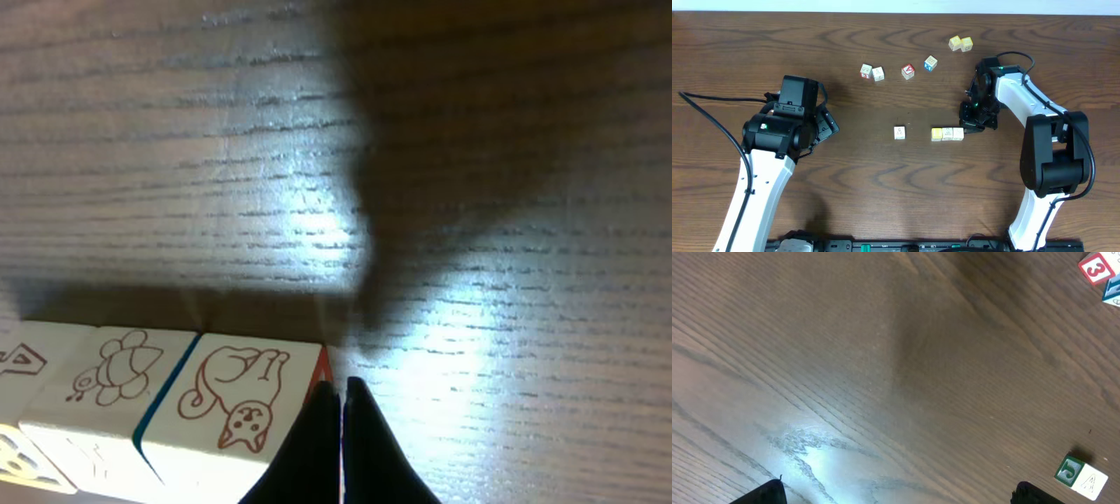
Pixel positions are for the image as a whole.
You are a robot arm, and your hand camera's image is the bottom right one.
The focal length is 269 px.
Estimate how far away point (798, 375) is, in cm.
26.8
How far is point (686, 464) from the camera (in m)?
0.27
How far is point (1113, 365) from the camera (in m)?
0.29
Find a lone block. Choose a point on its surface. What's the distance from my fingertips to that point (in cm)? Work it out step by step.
Where the fingertips would meet: pixel (897, 495), depth ~ 9.5 cm
Lone block: pixel (1080, 476), depth ~ 26.9 cm
Forward = object depth - fingertip depth = 26.9 - 9.5 = 17.4 cm
Right of the fingertips ~ 18.4 cm
Down from the fingertips ~ 4.3 cm
Distance = sqrt(forward**2 + right**2 + down**2) = sqrt(17.4**2 + 18.4**2 + 4.3**2) = 25.7 cm
